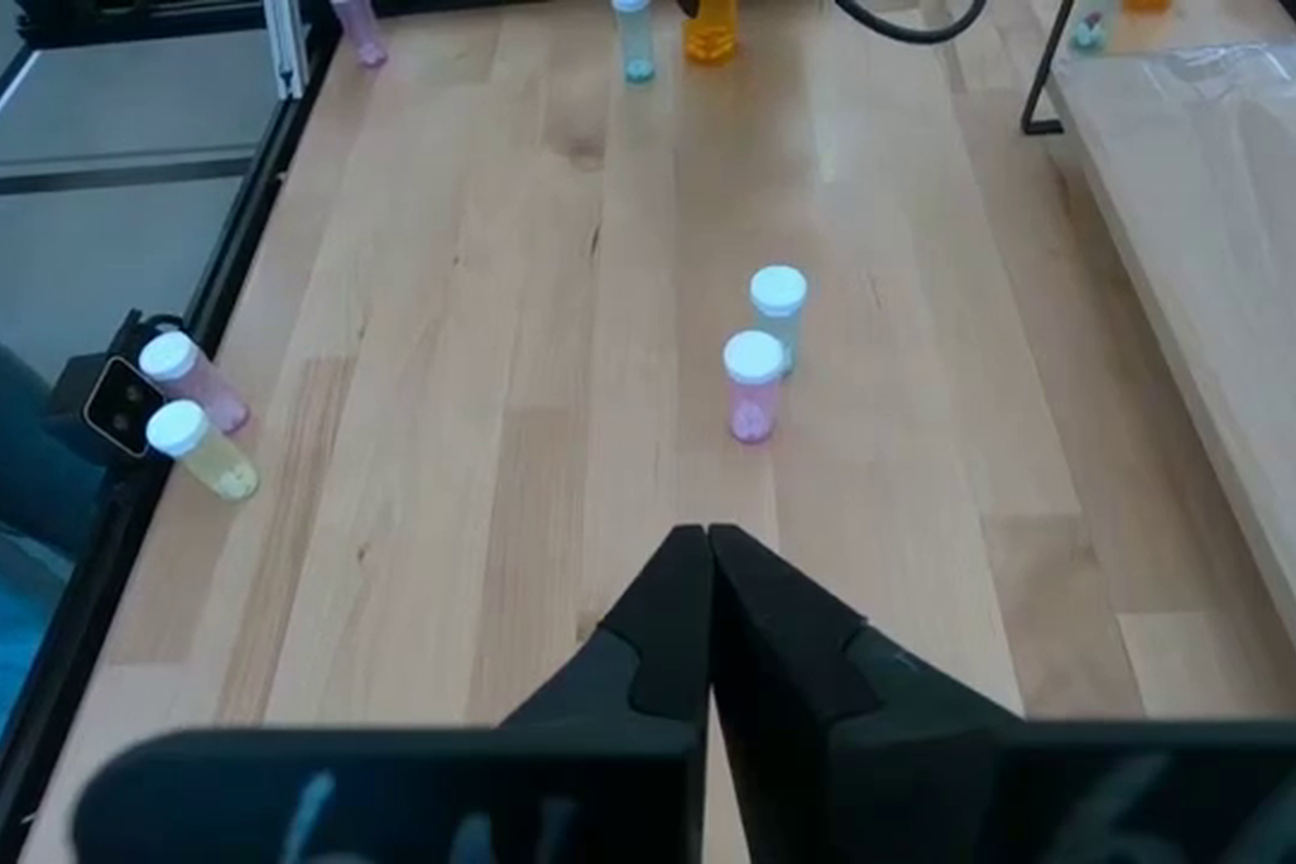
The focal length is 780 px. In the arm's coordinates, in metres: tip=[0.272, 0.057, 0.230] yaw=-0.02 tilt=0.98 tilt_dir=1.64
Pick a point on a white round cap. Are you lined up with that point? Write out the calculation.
White round cap: at (181, 423)
Where the gripper would land, going straight down: (747, 815)
Gap right in the picture ~ -0.254 m
Gap up in the picture ~ 0.163 m
Picture right, in the arm's axes = (cos(yaw), sin(yaw)) = (cos(-0.02), sin(-0.02)) = (1.000, -0.020)
Picture up, in the arm's axes = (-sin(yaw), cos(yaw)) = (0.020, 1.000)
Move = gap right * picture right + gap up * picture up = -0.254 * (1.000, -0.020) + 0.163 * (0.020, 1.000) = (-0.251, 0.168) m
Goal = tip + move = (0.272, 0.057) + (-0.251, 0.168) = (0.021, 0.225) m
Length of the move = sqrt((-0.251)**2 + 0.168**2) = 0.302 m
Lined up (within 0.02 m)? 0.302 >= 0.02, so no
